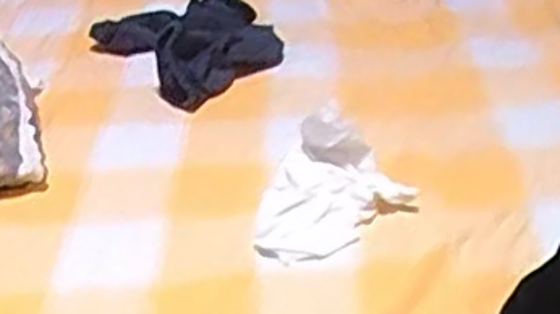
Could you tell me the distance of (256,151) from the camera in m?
0.854

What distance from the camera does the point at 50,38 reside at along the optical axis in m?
1.139

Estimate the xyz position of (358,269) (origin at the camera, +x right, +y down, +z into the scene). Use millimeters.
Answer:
(59, 84, 690)

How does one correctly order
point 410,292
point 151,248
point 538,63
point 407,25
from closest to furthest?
point 410,292 → point 151,248 → point 538,63 → point 407,25

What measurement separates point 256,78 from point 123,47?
0.164 meters

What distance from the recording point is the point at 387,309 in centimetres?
66.0

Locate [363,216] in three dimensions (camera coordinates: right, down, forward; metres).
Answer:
(0.068, 0.048, 0.753)

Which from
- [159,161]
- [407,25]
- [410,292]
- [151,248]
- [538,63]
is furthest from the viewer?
[407,25]

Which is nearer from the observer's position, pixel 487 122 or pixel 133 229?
pixel 133 229

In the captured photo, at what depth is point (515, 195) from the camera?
0.773 m

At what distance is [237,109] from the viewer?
3.105 feet

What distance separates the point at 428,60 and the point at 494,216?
31.8 cm

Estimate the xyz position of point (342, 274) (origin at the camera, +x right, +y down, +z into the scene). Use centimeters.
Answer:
(4.7, 8.8, 68.9)

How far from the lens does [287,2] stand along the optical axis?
125.0 cm

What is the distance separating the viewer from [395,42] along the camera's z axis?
3.666 feet

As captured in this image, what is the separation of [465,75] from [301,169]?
28.6 centimetres

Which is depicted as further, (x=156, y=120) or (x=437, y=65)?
(x=437, y=65)

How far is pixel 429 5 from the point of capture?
1.179 m

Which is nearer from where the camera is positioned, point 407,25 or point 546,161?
point 546,161

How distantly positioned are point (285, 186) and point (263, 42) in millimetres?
259

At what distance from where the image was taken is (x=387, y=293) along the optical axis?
2.191 ft

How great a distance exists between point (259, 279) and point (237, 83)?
1.043 feet

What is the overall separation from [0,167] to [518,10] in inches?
24.74
